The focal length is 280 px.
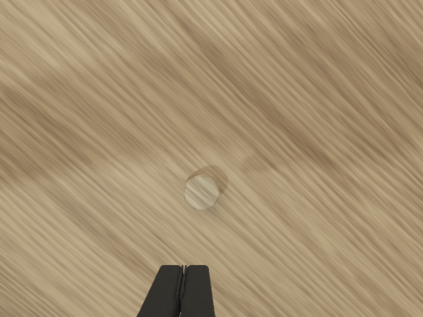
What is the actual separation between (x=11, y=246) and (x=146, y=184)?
141 millimetres

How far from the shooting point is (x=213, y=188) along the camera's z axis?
236 millimetres

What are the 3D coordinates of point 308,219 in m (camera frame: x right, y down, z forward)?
(0.094, 0.059, 0.273)

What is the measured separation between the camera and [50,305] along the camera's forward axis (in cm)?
27.4

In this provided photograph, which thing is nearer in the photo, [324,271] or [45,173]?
[45,173]

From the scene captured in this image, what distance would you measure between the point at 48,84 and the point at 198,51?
0.14 meters

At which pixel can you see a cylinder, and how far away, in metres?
[201, 189], 0.236 metres

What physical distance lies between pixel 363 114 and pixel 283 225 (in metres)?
0.13

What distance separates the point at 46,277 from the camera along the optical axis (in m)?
0.27

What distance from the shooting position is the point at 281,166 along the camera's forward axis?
266mm

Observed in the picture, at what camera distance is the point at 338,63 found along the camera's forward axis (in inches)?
10.12

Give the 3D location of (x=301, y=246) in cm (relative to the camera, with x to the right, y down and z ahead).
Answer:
(8.8, 8.7, 27.6)

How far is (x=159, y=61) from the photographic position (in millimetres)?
251

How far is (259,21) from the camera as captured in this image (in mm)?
250

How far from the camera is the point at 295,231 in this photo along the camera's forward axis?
0.899ft

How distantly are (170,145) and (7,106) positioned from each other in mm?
149
